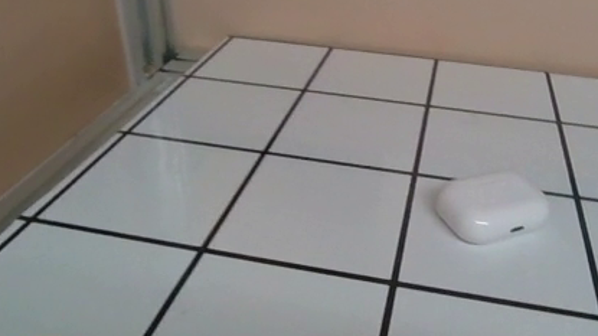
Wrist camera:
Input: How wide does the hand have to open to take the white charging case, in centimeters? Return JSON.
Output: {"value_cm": 5.8}
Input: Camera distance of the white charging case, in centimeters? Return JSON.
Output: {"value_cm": 30.7}
